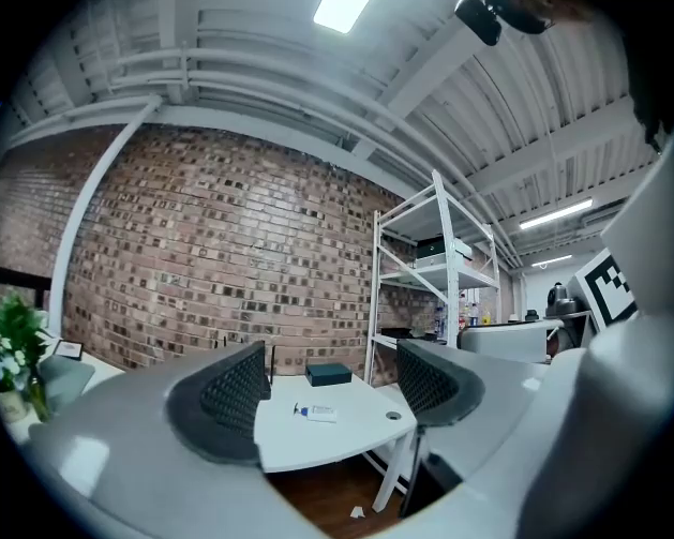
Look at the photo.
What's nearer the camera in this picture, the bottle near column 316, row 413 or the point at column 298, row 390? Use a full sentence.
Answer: Looking at the bottle near column 316, row 413 and the point at column 298, row 390, the camera sits closer to the bottle near column 316, row 413.
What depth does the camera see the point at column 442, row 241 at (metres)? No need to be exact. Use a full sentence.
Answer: The distance from the camera to the point at column 442, row 241 is 0.79 metres.
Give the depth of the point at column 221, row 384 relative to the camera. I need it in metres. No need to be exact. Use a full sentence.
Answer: The point at column 221, row 384 sits 0.05 metres from the camera.
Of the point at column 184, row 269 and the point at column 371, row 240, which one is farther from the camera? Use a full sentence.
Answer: Comparing the point at column 371, row 240 with the point at column 184, row 269, the object at greater depth is the point at column 371, row 240.
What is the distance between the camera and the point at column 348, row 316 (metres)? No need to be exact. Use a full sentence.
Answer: The point at column 348, row 316 is at a depth of 1.07 metres.
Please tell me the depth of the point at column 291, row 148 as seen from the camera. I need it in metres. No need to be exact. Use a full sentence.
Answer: The scene depth at the point at column 291, row 148 is 1.09 metres.
